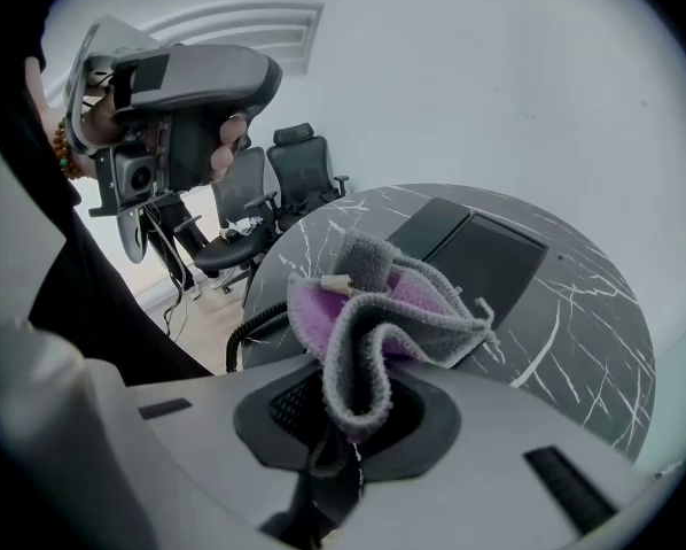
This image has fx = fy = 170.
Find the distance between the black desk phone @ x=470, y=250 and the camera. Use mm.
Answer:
117 mm
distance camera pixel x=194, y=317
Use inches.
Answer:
47.1 in
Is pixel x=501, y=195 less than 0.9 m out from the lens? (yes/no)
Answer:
yes
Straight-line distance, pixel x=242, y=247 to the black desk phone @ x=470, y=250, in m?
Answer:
1.100 m
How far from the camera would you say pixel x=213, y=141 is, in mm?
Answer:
117 mm
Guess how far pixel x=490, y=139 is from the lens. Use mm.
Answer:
386 mm
